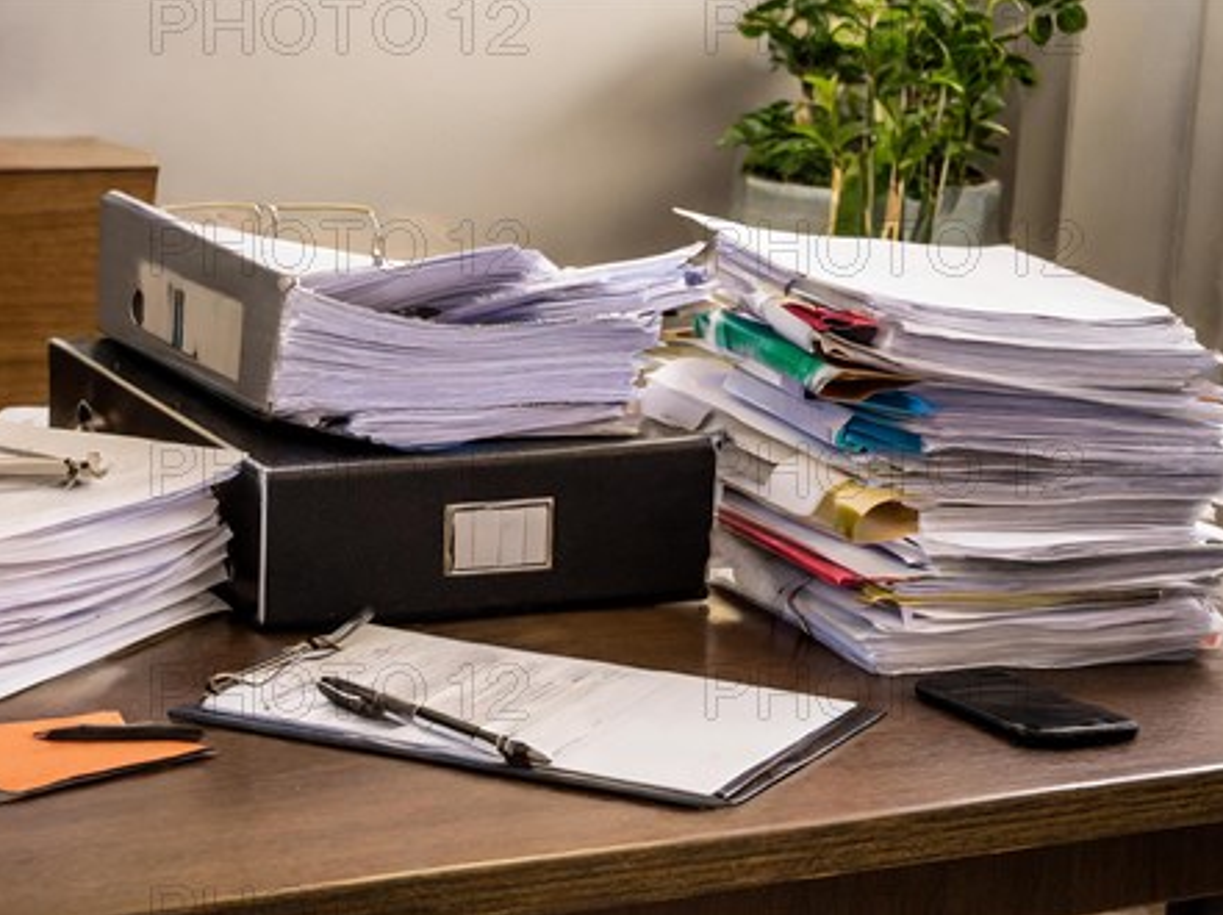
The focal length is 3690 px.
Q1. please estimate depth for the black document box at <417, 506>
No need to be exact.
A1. Judging by eye, the black document box at <417, 506> is 2.3 m from the camera.

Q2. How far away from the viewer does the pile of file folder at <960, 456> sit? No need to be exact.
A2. Seen from the camera, the pile of file folder at <960, 456> lies at a depth of 2.2 m.

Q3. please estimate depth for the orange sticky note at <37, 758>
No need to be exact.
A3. The camera sees the orange sticky note at <37, 758> at a depth of 2.0 m.

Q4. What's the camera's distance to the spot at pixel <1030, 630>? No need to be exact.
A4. The spot at pixel <1030, 630> lies at roughly 2.3 m from the camera.

